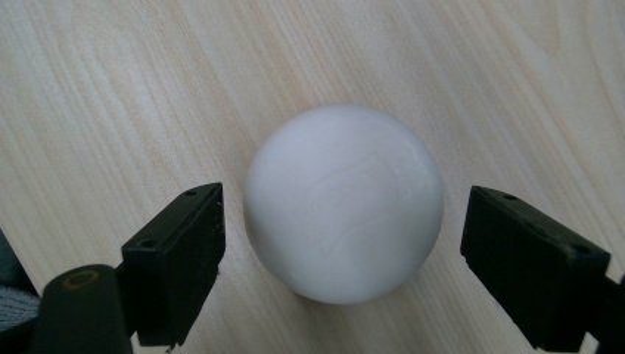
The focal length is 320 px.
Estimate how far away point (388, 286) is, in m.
0.104
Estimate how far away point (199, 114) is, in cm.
13.2
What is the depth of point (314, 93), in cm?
13.3
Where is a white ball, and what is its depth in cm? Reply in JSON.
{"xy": [344, 202], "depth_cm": 10.0}
